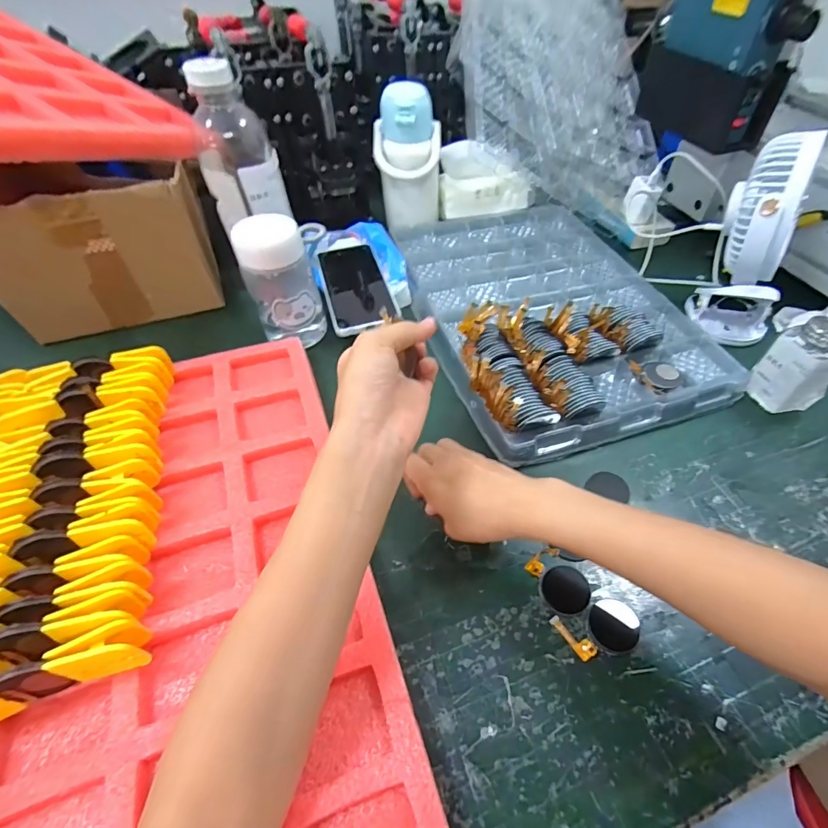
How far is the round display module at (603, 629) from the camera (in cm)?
32.8
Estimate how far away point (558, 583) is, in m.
0.346
